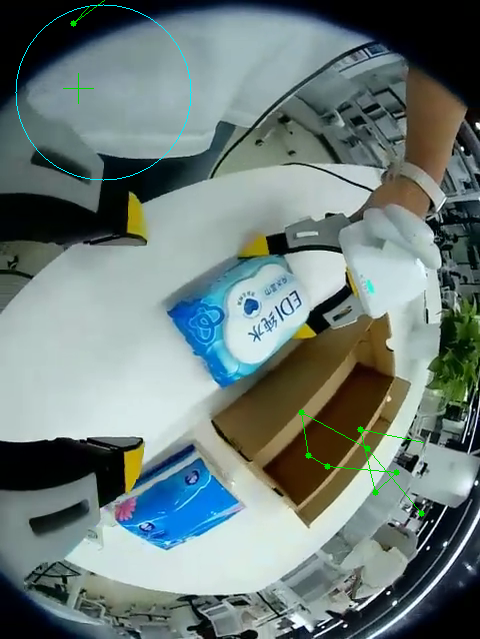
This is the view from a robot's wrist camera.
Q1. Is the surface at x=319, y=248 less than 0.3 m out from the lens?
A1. yes

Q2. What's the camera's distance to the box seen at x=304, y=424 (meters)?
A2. 0.31 m

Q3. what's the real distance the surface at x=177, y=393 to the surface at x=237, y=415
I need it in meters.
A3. 0.07 m

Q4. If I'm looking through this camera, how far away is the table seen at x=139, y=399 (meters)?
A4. 0.20 m

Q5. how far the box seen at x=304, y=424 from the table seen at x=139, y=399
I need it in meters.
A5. 0.26 m

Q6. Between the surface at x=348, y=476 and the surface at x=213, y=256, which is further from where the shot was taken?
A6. the surface at x=348, y=476

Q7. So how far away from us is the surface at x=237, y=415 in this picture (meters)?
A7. 0.22 m

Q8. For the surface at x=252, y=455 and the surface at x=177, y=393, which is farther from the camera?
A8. the surface at x=177, y=393

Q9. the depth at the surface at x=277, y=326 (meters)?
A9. 0.20 m

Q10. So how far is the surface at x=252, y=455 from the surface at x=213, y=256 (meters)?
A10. 0.21 m

